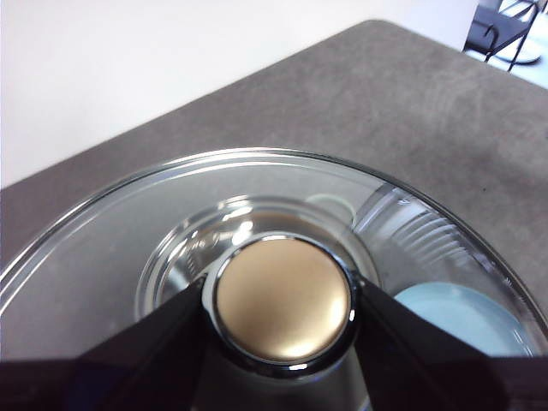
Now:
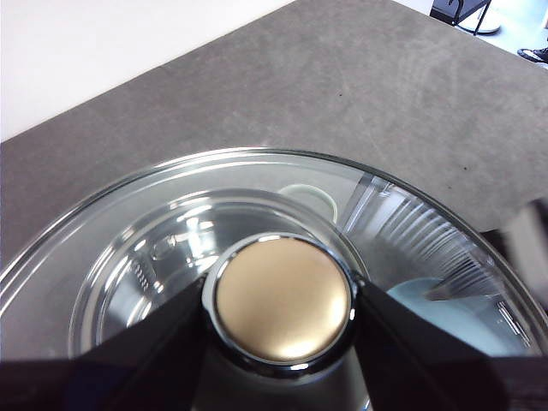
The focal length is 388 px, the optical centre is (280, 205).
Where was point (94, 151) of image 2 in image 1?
[151, 164]
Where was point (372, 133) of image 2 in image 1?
[396, 155]
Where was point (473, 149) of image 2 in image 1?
[493, 172]
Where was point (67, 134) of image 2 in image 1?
[129, 150]
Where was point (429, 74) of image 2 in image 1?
[454, 102]
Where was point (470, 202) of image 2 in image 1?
[487, 220]
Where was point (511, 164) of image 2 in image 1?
[529, 187]
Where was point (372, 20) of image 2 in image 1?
[403, 54]
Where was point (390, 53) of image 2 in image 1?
[417, 83]
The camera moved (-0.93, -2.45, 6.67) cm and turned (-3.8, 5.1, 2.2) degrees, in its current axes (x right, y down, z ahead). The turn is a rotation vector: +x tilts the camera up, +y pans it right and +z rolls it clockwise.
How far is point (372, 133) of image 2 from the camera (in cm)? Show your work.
Same point in image 1: (396, 155)
Lens distortion: small
Corrected for the turn = (396, 155) rotated by (3.8, -5.1, -2.2) degrees = (358, 126)
Disparity in x = 358 − 372 = -14 px
Pixels from centre = 358 − 280 = 78 px
Depth = (focal length × move right − pixels from centre × move ahead) ÷ disparity = (388 × (-0.93) − 78 × 6.67) ÷ (-14) = (-360.84 − 520.26) ÷ (-14) = -881.1 ÷ (-14) = 62.9 cm
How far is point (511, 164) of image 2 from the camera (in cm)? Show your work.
Same point in image 1: (529, 187)
Lens distortion: small
Corrected for the turn = (529, 187) rotated by (3.8, -5.1, -2.2) degrees = (483, 154)
Disparity in x = 483 − 511 = -28 px
Pixels from centre = 483 − 280 = 203 px
Depth = (focal length × move right − pixels from centre × move ahead) ÷ disparity = (388 × (-0.93) − 203 × 6.67) ÷ (-28) = (-360.84 − 1354.01) ÷ (-28) = -1714.85 ÷ (-28) = 61.2 cm
